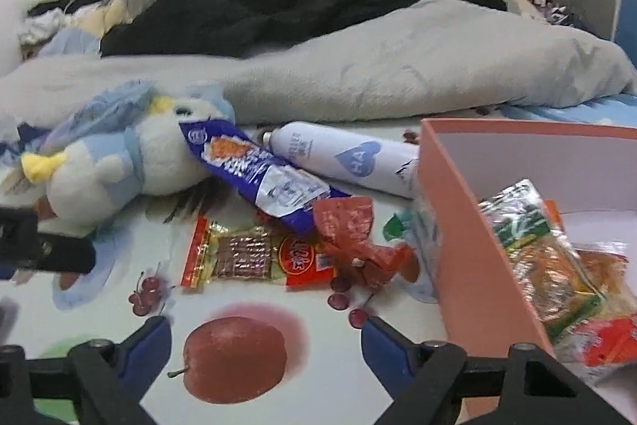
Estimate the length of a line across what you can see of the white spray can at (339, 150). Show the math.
Physical size ≈ 5.6 cm
Opposite edges: (333, 178), (344, 130)
Size in the image = sqrt((344 - 333)^2 + (178 - 130)^2) = 49 px
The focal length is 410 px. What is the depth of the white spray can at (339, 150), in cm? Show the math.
Depth = focal length * physical size / size in the image = 410 * 5.6 / 49 = 46.9 cm
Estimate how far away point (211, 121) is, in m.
0.457
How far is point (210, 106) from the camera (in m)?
0.478
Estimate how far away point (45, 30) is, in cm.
143.7
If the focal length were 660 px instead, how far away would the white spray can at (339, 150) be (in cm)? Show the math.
Depth = focal length * physical size / size in the image = 660 * 5.6 / 49 = 75.4 cm
